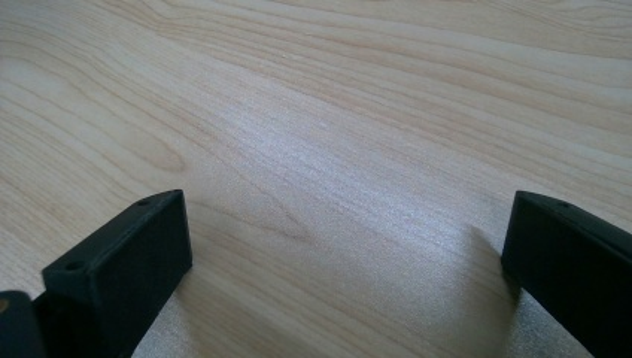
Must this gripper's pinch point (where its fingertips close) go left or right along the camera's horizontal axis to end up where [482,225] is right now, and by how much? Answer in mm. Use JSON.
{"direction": "right", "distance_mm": 42}

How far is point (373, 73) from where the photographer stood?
0.420 ft

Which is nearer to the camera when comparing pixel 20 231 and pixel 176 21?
pixel 20 231

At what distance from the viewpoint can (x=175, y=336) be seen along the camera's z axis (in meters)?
0.09

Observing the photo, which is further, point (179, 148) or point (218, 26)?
point (218, 26)

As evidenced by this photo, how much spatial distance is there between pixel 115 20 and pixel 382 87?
122mm

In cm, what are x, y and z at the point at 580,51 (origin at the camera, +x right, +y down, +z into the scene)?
(11.0, -5.3, 13.3)

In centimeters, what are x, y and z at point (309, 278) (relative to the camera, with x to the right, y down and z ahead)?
(-0.2, 2.8, 9.3)

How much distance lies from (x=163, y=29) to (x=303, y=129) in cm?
8.2

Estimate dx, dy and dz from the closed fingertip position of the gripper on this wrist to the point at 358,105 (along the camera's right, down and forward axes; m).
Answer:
(0.007, -0.034, 0.009)

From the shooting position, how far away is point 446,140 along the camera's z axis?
114 mm

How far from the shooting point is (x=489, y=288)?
0.298 ft

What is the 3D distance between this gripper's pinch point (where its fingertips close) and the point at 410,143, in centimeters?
3.1

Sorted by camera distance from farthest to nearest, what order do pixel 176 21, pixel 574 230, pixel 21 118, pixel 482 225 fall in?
pixel 176 21
pixel 21 118
pixel 482 225
pixel 574 230

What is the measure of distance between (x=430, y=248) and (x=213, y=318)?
0.07 meters

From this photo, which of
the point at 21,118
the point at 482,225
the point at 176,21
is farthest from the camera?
the point at 176,21

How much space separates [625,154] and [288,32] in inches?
5.25

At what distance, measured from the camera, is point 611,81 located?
0.13 metres

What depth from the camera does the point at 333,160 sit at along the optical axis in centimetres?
11.0

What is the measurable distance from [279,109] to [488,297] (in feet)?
0.30

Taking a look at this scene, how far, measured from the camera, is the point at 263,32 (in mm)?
140

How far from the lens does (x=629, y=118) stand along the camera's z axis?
0.12 metres

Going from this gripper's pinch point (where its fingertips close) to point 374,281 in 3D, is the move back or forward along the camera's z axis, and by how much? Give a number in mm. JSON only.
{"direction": "back", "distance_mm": 20}

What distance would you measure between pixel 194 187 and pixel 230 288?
3.5cm

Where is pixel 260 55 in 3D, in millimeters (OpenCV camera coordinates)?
(-23, -50, 133)

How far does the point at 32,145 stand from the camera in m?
0.11

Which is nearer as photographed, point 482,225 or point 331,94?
point 482,225
